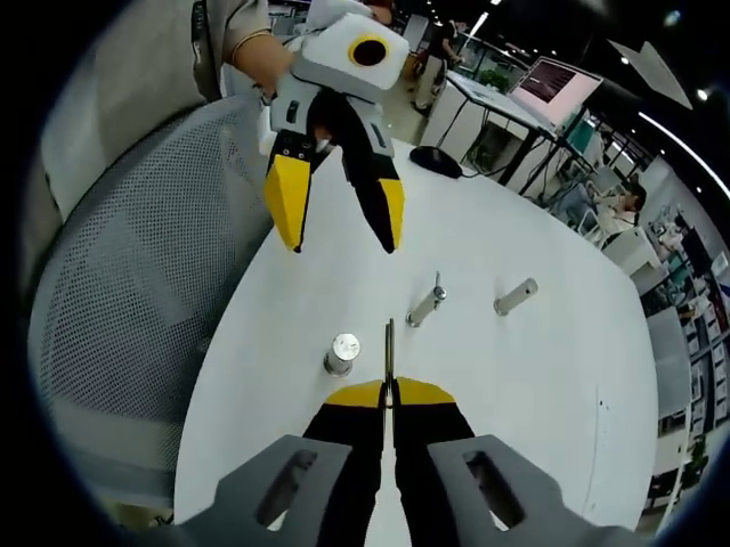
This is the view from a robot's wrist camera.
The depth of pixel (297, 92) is 11.8 cm.
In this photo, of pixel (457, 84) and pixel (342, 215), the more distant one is pixel (457, 84).
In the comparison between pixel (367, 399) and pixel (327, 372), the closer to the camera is pixel (367, 399).
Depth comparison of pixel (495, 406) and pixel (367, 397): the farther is pixel (495, 406).
